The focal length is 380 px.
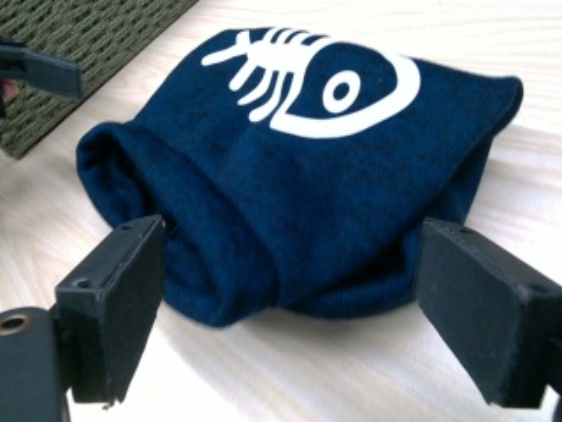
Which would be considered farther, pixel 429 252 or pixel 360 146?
pixel 360 146

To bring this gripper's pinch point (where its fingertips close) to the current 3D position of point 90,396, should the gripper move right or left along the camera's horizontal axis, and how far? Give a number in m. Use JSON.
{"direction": "left", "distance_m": 0.035}

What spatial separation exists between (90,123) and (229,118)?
20.4 centimetres

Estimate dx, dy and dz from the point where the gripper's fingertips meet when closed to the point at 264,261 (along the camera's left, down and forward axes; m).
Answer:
(0.007, 0.013, 0.035)

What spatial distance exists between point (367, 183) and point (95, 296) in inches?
4.99

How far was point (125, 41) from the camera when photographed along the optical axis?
388 millimetres

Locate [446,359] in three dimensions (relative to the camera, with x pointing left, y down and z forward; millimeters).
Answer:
(-65, 58, 154)

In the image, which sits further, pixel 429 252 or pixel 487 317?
pixel 429 252

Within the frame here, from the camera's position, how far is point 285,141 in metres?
0.191

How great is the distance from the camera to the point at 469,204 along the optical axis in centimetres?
18.3

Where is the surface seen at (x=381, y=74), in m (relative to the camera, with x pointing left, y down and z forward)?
(-0.046, -0.062, 0.178)

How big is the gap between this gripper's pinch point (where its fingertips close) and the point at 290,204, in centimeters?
5.0

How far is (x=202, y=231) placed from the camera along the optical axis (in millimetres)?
155

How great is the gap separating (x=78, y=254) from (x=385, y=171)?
0.687 ft

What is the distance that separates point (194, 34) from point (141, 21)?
0.199ft

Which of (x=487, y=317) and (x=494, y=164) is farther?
(x=494, y=164)

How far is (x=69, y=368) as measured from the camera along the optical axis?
0.204ft

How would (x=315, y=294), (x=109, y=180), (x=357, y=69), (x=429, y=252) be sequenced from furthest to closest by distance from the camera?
1. (x=109, y=180)
2. (x=357, y=69)
3. (x=315, y=294)
4. (x=429, y=252)

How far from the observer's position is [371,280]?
154mm

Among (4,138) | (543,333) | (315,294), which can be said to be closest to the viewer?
(543,333)

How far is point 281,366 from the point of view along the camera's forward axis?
6.73 inches

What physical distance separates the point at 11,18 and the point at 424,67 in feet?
1.118

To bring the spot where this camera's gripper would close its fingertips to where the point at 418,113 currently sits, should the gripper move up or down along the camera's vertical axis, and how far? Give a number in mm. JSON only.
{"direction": "up", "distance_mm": 47}

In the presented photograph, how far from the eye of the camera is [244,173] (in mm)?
174

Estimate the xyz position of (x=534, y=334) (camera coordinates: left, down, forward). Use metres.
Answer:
(-0.043, 0.021, 0.068)

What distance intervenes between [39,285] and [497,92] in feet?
0.932

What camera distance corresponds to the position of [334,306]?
155 millimetres
